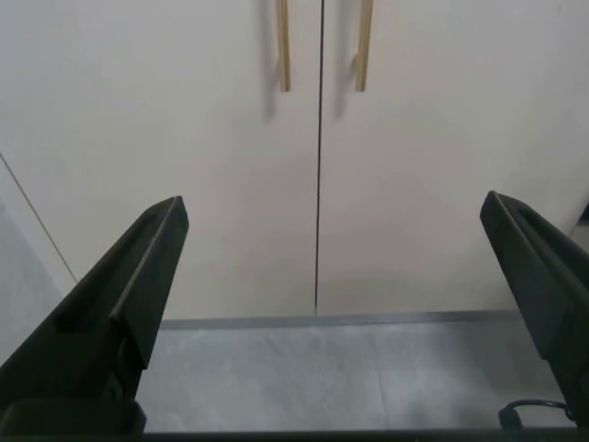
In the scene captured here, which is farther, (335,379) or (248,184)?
(335,379)

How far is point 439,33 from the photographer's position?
39.4 cm

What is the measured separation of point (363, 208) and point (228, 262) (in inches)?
8.97

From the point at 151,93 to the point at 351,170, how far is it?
0.250 meters

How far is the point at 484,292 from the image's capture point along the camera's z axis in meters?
0.710

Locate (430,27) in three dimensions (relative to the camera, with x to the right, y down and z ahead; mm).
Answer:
(133, -189, 389)

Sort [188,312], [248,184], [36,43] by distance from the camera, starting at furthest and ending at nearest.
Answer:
[188,312]
[248,184]
[36,43]

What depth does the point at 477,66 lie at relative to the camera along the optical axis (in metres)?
0.418

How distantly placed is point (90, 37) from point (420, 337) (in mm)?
718

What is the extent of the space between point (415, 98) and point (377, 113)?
0.145 feet

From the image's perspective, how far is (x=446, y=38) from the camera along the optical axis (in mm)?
397

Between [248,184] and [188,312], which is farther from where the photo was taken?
[188,312]

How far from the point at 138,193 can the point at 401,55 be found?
355 millimetres

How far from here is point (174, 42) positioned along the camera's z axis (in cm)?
38.8

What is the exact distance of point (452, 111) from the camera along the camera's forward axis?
1.499 ft

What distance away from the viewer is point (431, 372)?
73.2 centimetres

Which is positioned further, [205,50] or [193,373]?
[193,373]

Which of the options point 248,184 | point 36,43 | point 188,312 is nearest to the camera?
point 36,43

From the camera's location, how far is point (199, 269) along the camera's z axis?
2.112 ft

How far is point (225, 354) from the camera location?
0.770m

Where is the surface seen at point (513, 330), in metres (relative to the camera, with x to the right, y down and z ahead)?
(0.439, 0.221, 0.784)

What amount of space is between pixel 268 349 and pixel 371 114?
505mm

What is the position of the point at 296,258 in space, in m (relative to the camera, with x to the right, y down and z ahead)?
(0.003, 0.060, 0.637)
